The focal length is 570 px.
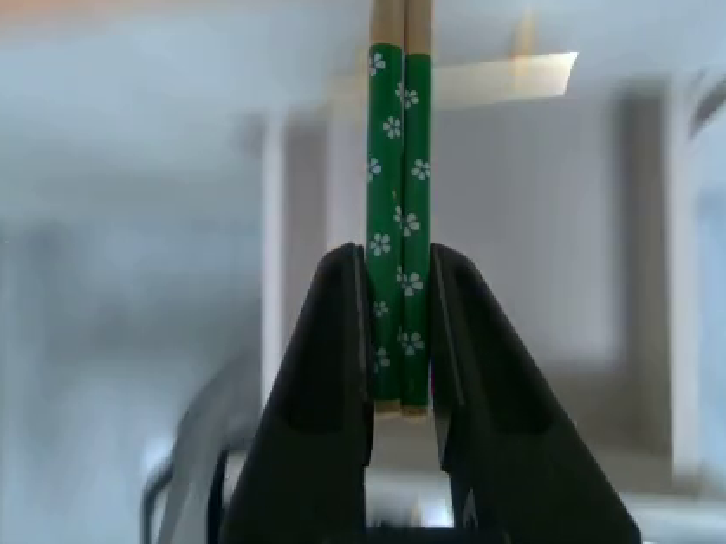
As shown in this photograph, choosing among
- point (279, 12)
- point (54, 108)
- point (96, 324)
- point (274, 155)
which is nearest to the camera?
point (279, 12)

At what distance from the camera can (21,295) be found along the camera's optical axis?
1.198m

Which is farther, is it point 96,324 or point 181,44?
point 96,324

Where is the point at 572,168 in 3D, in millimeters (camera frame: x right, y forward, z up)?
(216, 588, 106)

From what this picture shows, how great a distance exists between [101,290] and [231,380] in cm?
34.1

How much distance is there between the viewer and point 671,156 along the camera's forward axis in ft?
1.400

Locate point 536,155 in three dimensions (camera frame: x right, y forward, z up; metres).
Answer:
(0.182, 0.599, 0.123)

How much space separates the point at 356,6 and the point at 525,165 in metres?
0.391

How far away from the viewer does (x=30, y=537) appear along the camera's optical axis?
3.955 ft

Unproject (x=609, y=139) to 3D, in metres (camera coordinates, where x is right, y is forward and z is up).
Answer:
(0.249, 0.578, 0.135)

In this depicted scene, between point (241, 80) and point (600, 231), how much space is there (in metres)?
0.403

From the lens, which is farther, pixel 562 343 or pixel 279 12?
pixel 562 343

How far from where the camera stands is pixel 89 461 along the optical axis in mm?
1162

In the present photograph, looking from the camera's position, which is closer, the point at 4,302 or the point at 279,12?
the point at 279,12

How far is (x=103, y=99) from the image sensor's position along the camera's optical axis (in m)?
0.357

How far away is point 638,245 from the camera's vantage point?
54.5 centimetres

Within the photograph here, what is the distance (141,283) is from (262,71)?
0.899m

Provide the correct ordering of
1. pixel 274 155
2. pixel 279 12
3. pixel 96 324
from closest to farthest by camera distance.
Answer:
pixel 279 12 < pixel 274 155 < pixel 96 324

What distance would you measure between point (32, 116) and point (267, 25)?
219mm

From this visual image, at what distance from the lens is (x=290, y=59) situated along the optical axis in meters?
0.309

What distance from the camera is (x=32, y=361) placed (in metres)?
1.195

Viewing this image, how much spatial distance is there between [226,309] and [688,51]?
0.899 meters

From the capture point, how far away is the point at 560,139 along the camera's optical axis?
1.941ft
